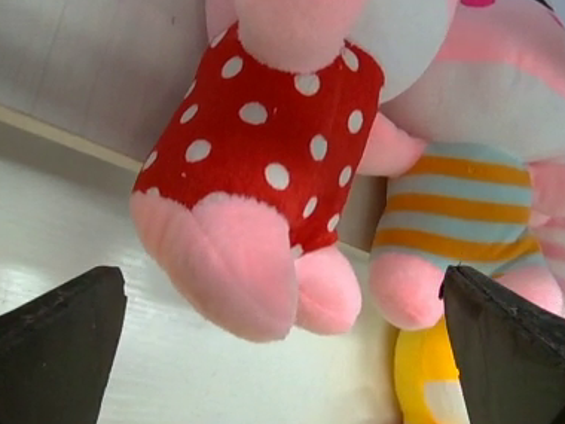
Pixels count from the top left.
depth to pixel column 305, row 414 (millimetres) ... 353
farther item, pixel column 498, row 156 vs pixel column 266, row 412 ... pixel column 266, row 412
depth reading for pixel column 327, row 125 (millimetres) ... 178
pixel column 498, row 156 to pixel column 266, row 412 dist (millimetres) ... 189
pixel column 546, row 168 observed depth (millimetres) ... 287
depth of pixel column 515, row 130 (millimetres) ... 267
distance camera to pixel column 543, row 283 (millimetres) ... 262
